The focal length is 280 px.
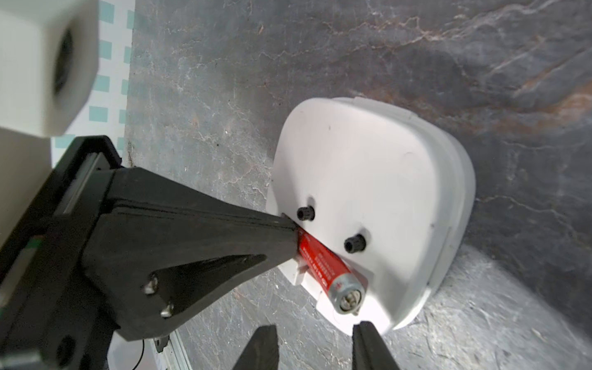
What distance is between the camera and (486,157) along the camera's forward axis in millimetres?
108

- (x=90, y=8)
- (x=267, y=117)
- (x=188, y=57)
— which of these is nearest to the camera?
(x=90, y=8)

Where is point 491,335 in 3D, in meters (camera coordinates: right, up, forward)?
(0.081, -0.058, 0.109)

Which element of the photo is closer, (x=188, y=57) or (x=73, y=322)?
(x=73, y=322)

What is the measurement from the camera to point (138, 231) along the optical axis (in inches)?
4.25

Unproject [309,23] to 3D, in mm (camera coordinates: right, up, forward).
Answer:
(9, 97, 180)

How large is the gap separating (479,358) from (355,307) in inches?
2.27

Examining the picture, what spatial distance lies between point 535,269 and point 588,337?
0.02 m

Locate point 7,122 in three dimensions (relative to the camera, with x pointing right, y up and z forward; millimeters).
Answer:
(-66, 13, 68)

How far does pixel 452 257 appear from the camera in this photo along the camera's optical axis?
11.5 cm

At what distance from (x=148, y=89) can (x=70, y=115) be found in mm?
429

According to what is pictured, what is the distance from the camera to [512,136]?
0.332 ft

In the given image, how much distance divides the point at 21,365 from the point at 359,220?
11.1 centimetres

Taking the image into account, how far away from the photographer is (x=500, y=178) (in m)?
0.10

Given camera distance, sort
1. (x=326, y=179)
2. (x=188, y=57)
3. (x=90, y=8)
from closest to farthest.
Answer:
1. (x=90, y=8)
2. (x=326, y=179)
3. (x=188, y=57)

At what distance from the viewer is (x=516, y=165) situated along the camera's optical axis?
0.10 meters

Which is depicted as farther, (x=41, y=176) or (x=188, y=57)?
(x=188, y=57)

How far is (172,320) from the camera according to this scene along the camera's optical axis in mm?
136

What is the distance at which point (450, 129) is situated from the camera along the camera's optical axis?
4.65 inches

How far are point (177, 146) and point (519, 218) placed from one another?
0.36 meters

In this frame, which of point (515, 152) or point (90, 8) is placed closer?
point (90, 8)

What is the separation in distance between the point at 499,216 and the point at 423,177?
0.04m

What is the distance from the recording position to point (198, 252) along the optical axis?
11.8 centimetres
